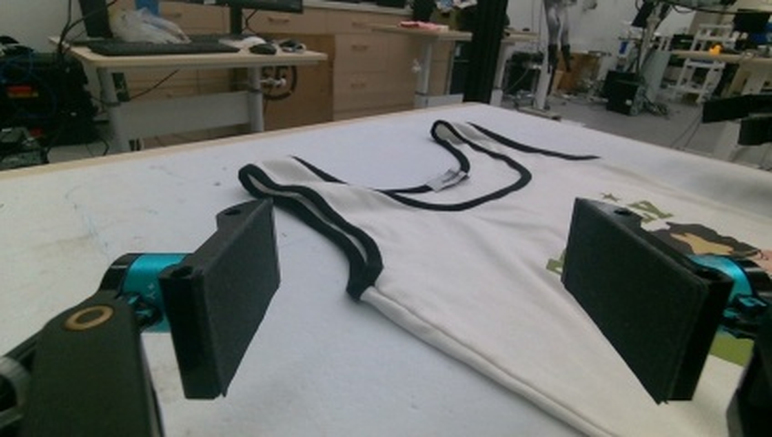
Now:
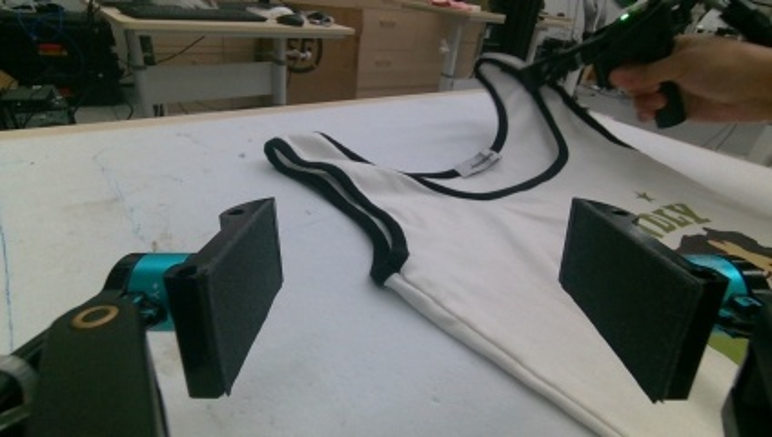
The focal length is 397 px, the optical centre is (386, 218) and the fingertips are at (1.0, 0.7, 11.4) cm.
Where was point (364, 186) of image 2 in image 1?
[338, 205]
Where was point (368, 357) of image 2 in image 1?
[346, 371]
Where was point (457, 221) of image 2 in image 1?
[431, 232]
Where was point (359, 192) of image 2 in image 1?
[334, 211]
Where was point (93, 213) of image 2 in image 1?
[67, 251]
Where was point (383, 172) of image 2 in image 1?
[356, 190]
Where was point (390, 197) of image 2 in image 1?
[364, 214]
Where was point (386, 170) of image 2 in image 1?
[360, 188]
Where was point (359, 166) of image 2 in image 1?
[333, 186]
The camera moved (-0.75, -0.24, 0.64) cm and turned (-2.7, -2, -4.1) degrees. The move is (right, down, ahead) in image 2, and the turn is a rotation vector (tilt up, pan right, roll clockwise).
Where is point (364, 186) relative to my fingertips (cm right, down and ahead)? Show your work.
Same point in image 1: (338, 205)
Lens distortion: small
Without the rotation = (338, 205) rotated by (2.7, 2, 4.1) degrees = (354, 183)
Shift in x = 354 - 364 = -10 px
Pixels from centre = 354 - 386 = -32 px
Depth = (focal length * move right - pixels from centre * move ahead) / shift = (397 * (-0.75) - (-32) * 0.64) / (-10) = (-297.75 - (-20.48)) / (-10) = -277.27 / (-10) = 27.7 cm
Right of the camera = (x - centre x) * depth / focal length = (364 - 386) * 27.7 / 397 = -1.5 cm
Down from the camera = (y - centre y) * depth / focal length = (186 - 218) * 27.7 / 397 = -2.2 cm
From the fingertips = (right, down, depth) - fingertips = (-1.5, -2.2, 27.7) - (1.0, 0.7, 11.4) = (-2.5, -2.9, 16.3) cm
Would closing now pinch that exact spot? no
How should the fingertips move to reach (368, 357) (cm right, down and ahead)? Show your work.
Same point in image 1: (346, 371)
Lens distortion: small
Without the rotation = (346, 371) rotated by (2.7, 2, 4.1) degrees = (351, 347)
Shift in x = 351 - 368 = -17 px
Pixels from centre = 351 - 386 = -35 px
Depth = (focal length * move right - pixels from centre * move ahead) / shift = (397 * (-0.75) - (-35) * 0.64) / (-17) = (-297.75 - (-22.4)) / (-17) = -275.35 / (-17) = 16.2 cm
Right of the camera = (x - centre x) * depth / focal length = (368 - 386) * 16.2 / 397 = -0.7 cm
Down from the camera = (y - centre y) * depth / focal length = (357 - 218) * 16.2 / 397 = 5.7 cm
From the fingertips = (right, down, depth) - fingertips = (-0.7, 5.7, 16.2) - (1.0, 0.7, 11.4) = (-1.7, 5.0, 4.8) cm
Would closing now pinch that exact spot? no
